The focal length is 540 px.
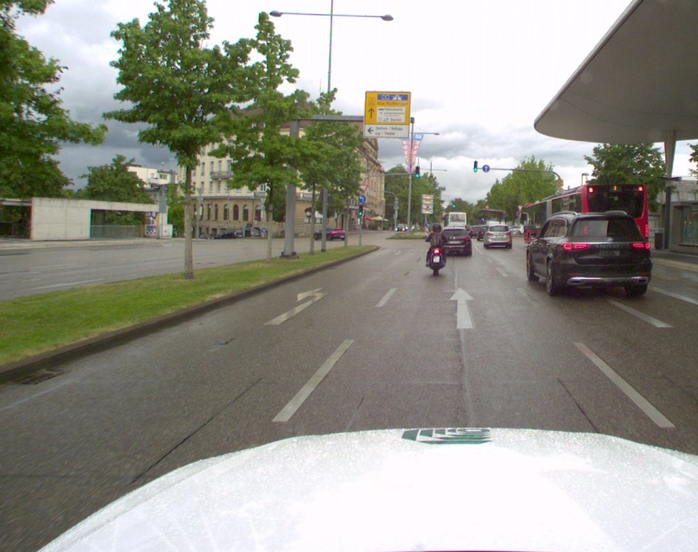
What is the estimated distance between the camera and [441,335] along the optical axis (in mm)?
7571

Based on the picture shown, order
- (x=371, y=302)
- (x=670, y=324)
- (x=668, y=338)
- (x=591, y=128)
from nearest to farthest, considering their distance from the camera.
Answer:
(x=668, y=338) → (x=670, y=324) → (x=371, y=302) → (x=591, y=128)

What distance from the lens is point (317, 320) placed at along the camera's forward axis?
9.12m

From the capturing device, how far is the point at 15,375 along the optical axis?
6.18 meters

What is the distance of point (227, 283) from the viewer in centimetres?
1369

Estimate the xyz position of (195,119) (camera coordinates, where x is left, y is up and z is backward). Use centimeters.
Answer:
(381, 401, -1438)

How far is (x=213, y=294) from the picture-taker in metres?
11.7

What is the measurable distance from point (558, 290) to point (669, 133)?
24.4 m

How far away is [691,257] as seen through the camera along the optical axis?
63.5ft

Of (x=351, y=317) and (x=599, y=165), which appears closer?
(x=351, y=317)

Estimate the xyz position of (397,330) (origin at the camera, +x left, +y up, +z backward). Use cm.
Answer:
(-80, -78, -817)

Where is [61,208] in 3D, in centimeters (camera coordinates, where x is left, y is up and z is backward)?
(2078, 519, -4402)

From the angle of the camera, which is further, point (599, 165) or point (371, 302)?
point (599, 165)

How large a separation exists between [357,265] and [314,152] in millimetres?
4446

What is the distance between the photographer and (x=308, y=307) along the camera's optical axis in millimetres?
10563

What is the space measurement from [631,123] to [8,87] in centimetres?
2840

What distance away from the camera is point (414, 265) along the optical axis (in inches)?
794

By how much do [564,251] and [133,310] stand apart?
25.9ft

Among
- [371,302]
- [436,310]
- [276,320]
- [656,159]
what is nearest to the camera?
[276,320]

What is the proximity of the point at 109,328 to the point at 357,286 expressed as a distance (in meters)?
6.75

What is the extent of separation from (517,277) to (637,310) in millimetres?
6196

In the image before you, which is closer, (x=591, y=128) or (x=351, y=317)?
(x=351, y=317)

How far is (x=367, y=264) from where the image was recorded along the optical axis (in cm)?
2186
